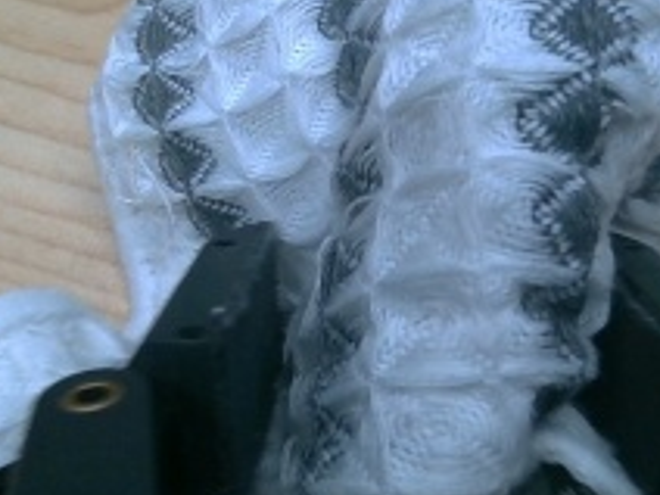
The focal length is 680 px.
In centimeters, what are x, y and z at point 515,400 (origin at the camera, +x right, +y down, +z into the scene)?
(1.7, 1.4, 6.1)

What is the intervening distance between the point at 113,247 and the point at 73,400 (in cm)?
6.0

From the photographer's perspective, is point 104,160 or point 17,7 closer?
point 104,160

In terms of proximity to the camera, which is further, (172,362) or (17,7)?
(17,7)

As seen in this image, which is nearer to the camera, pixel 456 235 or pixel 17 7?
pixel 456 235

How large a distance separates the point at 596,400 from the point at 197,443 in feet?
0.151

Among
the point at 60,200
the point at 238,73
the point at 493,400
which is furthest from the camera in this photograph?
the point at 60,200

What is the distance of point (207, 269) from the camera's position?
0.082 metres

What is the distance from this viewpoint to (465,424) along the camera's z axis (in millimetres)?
61

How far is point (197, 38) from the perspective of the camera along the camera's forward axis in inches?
3.67

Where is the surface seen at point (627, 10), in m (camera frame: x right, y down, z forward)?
(0.028, -0.023, 0.063)

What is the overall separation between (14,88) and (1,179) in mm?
24

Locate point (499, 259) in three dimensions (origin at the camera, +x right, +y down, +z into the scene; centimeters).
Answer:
(1.5, 0.1, 6.0)

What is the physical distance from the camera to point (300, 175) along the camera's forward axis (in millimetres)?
87

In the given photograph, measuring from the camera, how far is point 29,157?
135 millimetres

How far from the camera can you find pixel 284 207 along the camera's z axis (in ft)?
0.294

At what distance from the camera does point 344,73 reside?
8.3cm

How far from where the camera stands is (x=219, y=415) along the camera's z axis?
0.228 ft

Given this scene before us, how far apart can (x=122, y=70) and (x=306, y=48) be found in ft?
0.100

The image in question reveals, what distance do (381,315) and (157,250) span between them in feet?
0.152

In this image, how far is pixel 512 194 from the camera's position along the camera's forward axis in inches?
2.36

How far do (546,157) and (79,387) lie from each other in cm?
5.0

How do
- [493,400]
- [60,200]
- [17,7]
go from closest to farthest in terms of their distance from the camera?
[493,400] → [60,200] → [17,7]
